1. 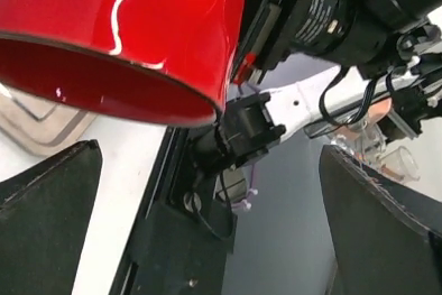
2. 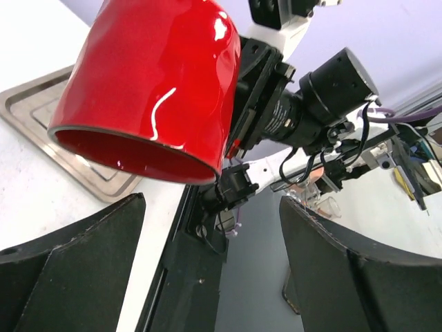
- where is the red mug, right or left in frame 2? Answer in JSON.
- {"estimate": "left"}
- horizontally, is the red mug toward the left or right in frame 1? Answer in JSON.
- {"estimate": "left"}
